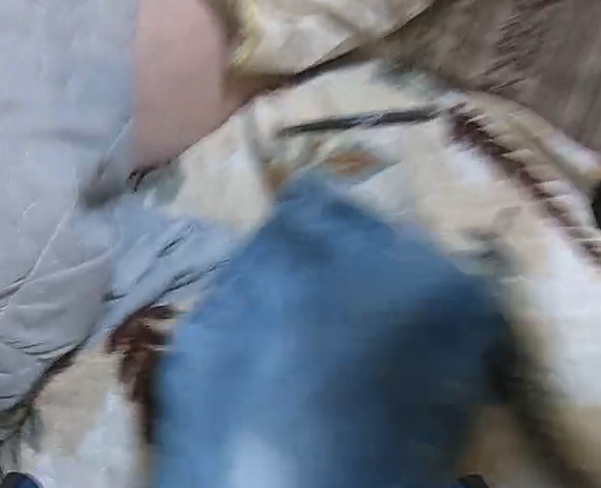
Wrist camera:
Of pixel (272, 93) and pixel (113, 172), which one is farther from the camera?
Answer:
pixel (272, 93)
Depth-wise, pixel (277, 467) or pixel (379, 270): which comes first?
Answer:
pixel (277, 467)
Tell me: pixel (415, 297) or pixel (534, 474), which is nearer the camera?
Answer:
pixel (534, 474)
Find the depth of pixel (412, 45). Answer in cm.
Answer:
54.8
